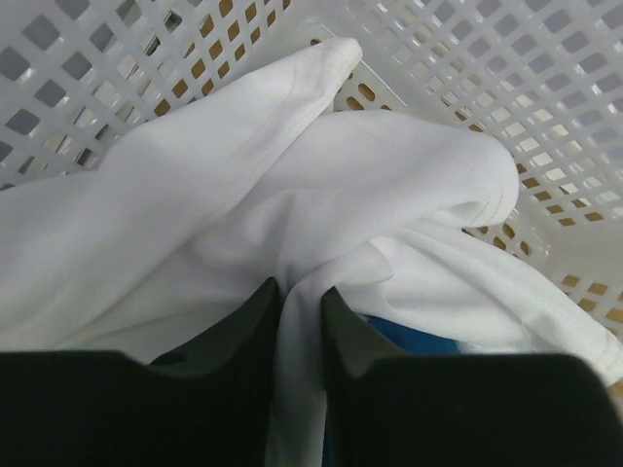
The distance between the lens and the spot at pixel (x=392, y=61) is 183 mm.
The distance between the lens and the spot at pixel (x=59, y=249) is 117 mm.
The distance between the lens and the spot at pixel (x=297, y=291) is 129 mm.
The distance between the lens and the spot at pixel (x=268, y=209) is 140 mm.
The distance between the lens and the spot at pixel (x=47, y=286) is 116 mm.
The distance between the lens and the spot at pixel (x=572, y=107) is 149 mm.
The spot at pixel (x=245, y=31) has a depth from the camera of 158 mm.
